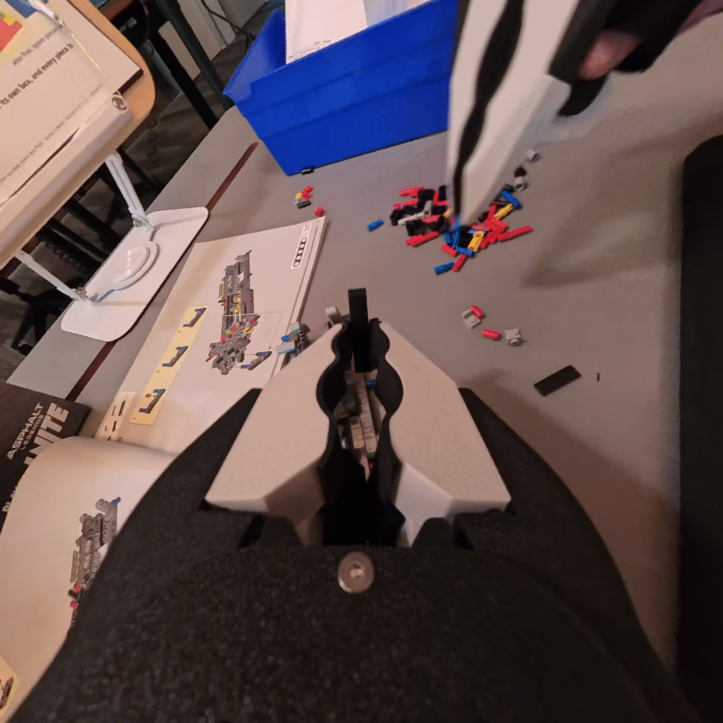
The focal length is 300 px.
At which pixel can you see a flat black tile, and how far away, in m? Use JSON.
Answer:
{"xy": [557, 380], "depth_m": 0.178}

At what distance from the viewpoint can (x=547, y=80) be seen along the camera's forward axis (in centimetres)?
11.2

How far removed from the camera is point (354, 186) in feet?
1.115

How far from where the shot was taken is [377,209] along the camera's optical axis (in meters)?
0.308

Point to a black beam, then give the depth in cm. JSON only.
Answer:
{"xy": [359, 321], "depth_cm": 13.6}

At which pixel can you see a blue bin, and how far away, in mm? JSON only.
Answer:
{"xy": [344, 106], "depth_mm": 315}

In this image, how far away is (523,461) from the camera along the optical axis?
73 millimetres

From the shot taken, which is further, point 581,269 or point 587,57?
point 581,269

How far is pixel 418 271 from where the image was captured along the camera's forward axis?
0.254 meters

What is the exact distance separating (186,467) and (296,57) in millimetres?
511

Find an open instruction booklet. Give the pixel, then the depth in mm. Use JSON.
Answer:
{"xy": [231, 324], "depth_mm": 301}

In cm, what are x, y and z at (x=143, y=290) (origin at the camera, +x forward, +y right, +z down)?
(38.7, -27.8, -9.1)

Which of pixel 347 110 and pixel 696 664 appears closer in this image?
pixel 696 664

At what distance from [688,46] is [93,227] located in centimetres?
214.6

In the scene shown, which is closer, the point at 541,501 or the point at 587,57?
the point at 541,501

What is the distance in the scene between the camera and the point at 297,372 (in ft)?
0.337

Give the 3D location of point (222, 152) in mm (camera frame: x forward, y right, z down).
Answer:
(516, -236, -356)

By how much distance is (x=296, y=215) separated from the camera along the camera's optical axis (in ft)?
1.158

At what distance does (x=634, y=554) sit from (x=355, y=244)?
11.31 inches

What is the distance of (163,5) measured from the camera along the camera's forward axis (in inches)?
19.15

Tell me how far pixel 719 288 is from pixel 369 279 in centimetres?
21.3
